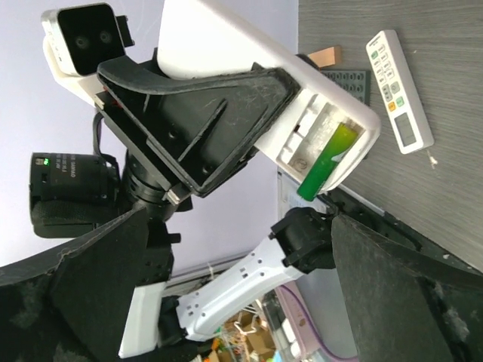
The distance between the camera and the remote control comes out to 37.4 cm.
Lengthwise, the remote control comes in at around 14.8 cm.
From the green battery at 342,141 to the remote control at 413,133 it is 26.8 cm.
